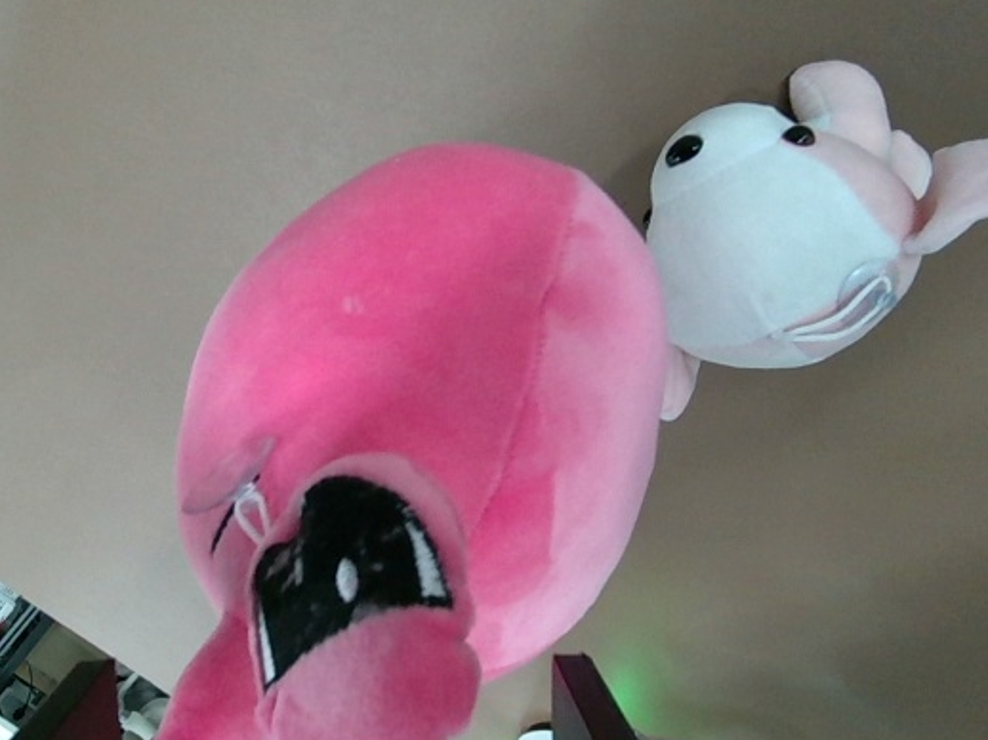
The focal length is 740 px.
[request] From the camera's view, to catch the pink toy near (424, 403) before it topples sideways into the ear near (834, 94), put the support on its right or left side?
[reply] Right.
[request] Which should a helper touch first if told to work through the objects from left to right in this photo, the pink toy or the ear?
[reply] The pink toy.
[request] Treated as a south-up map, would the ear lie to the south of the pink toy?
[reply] Yes.
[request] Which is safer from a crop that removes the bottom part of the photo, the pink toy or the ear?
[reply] The ear.
